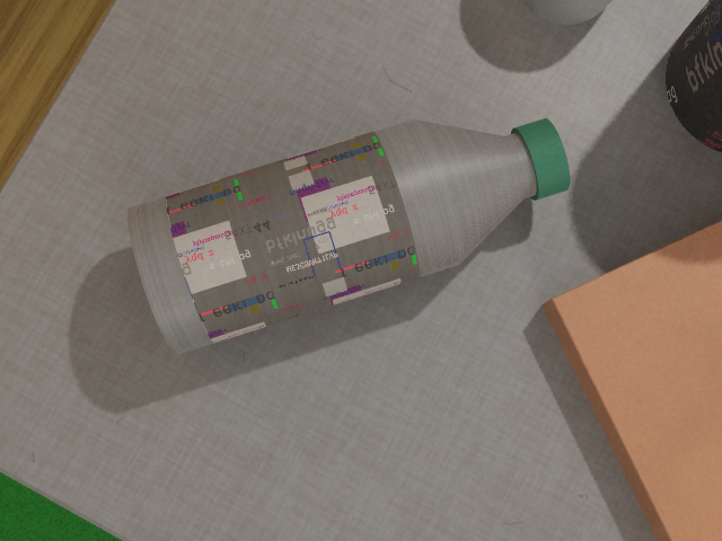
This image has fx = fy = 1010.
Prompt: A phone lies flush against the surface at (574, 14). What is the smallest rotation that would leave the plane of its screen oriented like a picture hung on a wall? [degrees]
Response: 5 deg

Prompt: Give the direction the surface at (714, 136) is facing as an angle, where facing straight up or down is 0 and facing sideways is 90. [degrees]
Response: 90 deg

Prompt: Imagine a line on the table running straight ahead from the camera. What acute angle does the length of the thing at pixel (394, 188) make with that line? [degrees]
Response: 71 deg

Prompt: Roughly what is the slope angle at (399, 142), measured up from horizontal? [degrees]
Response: 36 deg

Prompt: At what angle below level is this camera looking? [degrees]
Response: 81 deg

